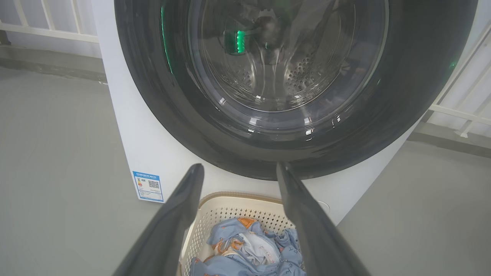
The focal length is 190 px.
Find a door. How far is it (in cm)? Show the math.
Pixel: (402, 95)
Edges: (138, 90), (440, 90)
Apparent span = 440 - 138 = 302 px
Real span ≈ 44.3 cm
Depth = focal length * real span / apparent span = 190 * 44.3 / 302 = 27.9 cm
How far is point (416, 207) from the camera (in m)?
0.677
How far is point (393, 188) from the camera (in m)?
0.748
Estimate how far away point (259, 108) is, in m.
0.373
